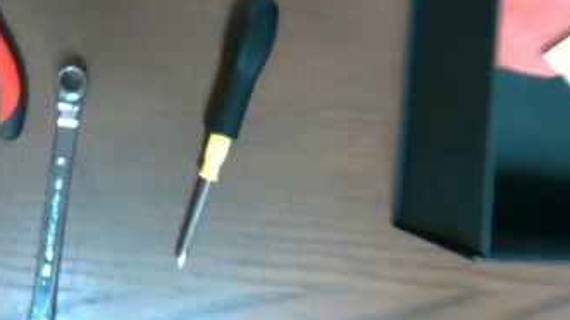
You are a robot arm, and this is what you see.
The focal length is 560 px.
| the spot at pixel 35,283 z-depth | 27.9cm |
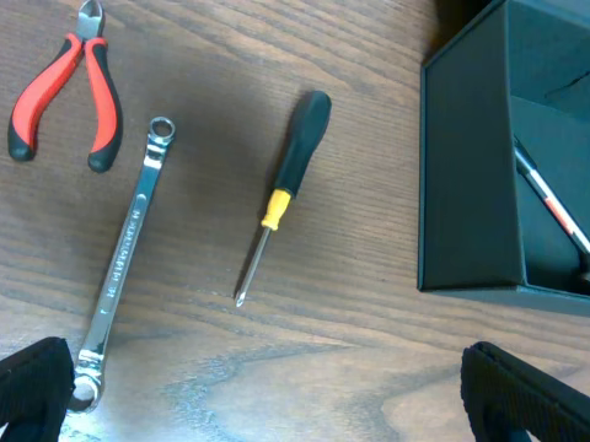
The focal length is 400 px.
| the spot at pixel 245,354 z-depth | 23.0cm |
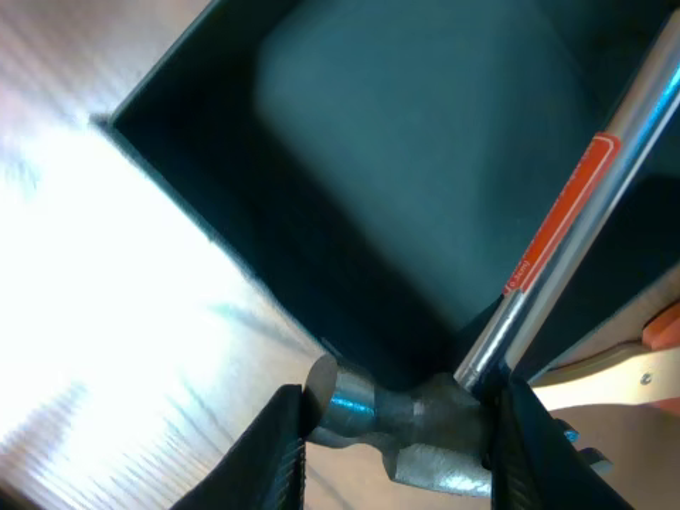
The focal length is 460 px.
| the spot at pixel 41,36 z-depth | 23.0cm |
